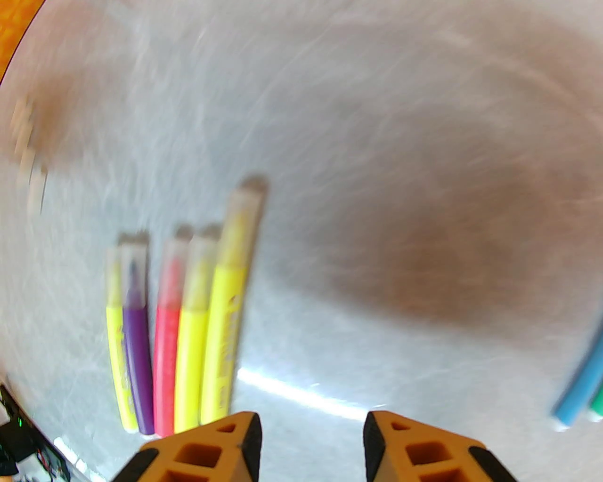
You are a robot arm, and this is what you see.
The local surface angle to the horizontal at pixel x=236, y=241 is 9 deg.
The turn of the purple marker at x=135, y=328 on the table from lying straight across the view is 90 deg.
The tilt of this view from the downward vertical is 13 deg.
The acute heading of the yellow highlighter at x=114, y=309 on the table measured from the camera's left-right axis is 88 deg.
